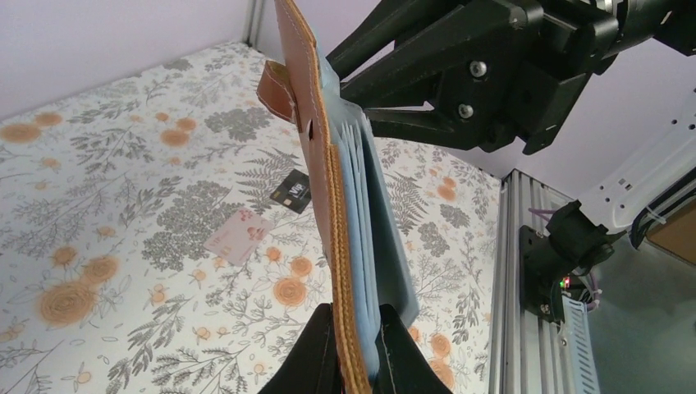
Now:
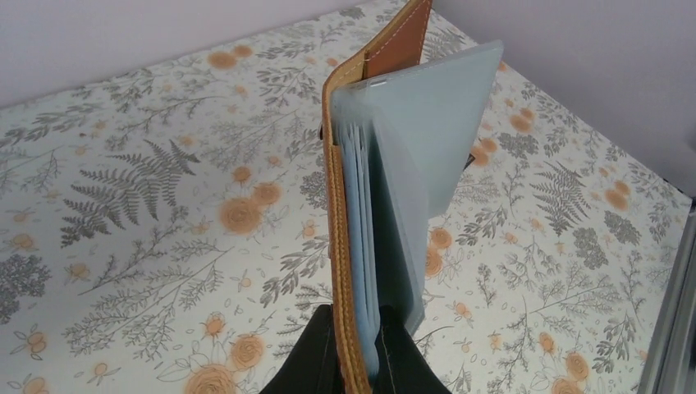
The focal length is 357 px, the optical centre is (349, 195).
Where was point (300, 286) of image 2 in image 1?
[156, 359]
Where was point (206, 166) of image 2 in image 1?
[11, 257]
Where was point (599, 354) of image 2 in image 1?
[456, 327]
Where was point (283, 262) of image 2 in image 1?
[131, 339]
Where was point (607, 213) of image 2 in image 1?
[442, 205]
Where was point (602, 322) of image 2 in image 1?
[453, 300]
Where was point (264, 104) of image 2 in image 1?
[85, 173]
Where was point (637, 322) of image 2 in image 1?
[479, 290]
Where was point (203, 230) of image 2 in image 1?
[16, 333]
